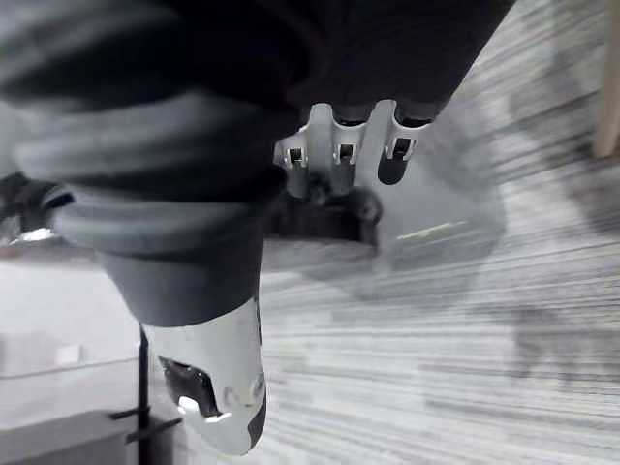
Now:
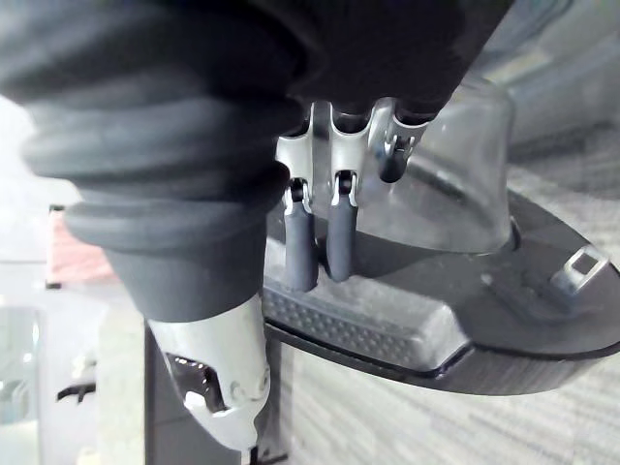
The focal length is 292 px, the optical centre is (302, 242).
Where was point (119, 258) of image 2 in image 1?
on the gripper
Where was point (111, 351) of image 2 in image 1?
out of view
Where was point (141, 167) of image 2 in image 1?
on the gripper
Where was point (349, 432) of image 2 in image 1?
out of view
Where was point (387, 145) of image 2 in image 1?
on the gripper
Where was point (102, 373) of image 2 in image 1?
out of view
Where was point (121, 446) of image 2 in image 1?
out of view
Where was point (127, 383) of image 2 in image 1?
out of view
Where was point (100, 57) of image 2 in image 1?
on the gripper
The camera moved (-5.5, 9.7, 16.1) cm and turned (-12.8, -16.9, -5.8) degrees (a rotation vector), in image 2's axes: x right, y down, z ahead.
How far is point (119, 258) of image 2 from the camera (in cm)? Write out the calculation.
In image 1: it moves with the camera, so can't triangulate
Depth by eye: about 5.5 cm
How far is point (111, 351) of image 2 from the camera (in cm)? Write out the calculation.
In image 1: out of view, so can't triangulate
Depth by eye: about 108.2 cm
